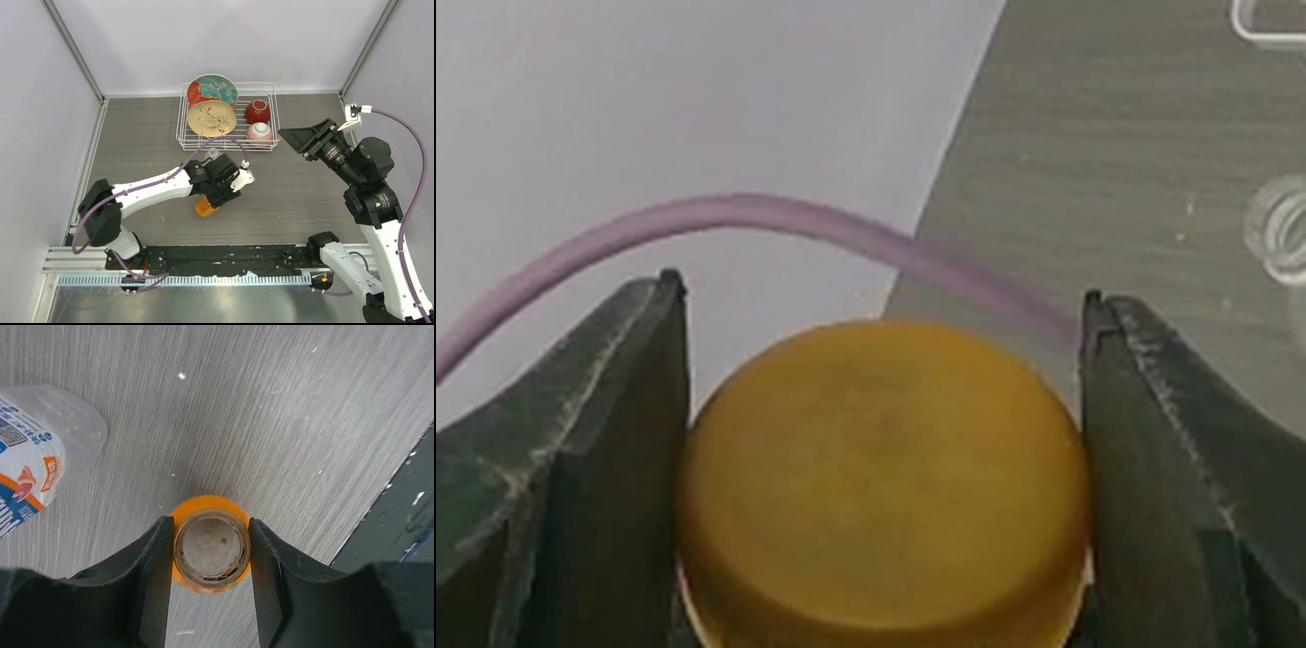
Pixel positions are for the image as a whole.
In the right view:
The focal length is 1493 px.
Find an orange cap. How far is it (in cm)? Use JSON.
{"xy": [886, 520], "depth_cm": 12.8}
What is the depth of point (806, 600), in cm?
12.3
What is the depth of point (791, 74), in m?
0.977
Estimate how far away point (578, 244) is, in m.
0.902
